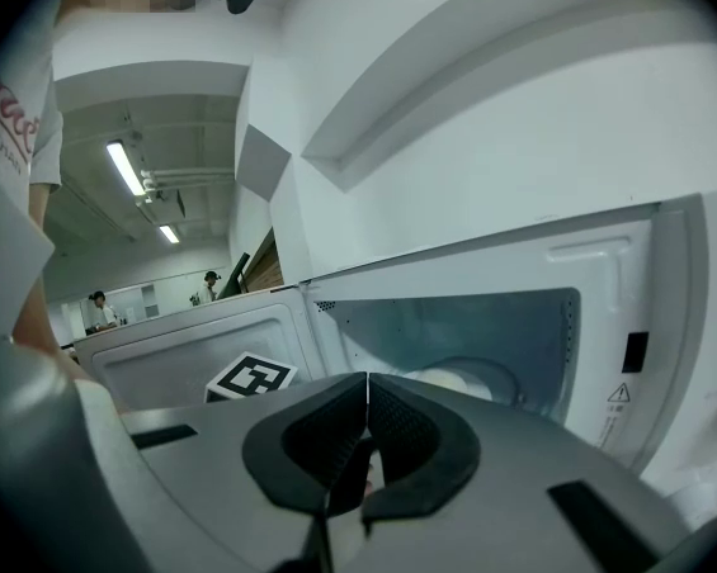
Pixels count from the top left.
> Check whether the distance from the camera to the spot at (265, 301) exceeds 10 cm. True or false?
true
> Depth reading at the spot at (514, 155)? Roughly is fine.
around 27 cm
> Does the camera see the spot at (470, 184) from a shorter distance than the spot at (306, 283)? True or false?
false
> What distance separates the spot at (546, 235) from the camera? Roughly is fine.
around 7 cm
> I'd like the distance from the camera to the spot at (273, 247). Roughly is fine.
around 174 cm
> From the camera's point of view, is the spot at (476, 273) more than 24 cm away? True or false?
false
